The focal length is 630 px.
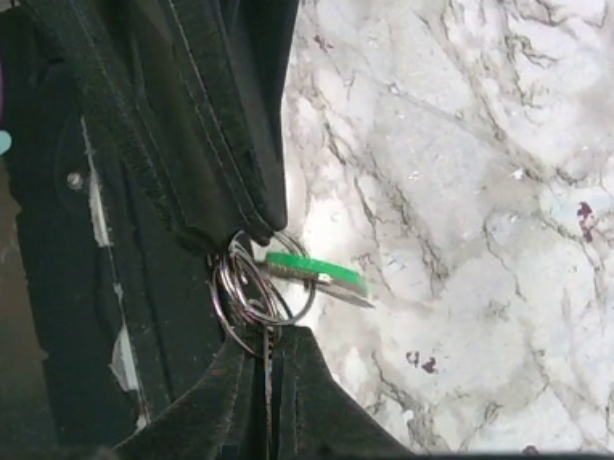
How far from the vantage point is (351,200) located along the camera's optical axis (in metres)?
0.409

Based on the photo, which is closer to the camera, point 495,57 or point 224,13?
point 224,13

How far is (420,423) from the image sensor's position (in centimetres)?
38.7

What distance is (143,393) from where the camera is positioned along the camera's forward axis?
40.8cm

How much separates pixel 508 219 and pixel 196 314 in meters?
0.209

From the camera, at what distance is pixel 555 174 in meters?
0.397

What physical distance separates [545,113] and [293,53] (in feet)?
0.551

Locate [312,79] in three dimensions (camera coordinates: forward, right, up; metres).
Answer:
(0.422, 0.004, 0.099)

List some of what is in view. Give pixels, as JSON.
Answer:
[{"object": "ring", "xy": [241, 291]}, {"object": "green key", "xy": [315, 269]}]

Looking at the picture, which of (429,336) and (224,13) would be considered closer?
(224,13)

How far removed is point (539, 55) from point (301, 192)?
176 mm

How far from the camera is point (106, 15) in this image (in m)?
0.110

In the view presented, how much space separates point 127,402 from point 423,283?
0.207 m

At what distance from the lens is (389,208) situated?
0.406m

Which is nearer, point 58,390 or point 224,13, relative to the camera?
point 224,13

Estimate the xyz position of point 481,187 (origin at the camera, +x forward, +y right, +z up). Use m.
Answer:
(0.401, 0.110, 0.027)

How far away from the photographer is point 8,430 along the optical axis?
414 mm

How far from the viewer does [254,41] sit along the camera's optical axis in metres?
0.136
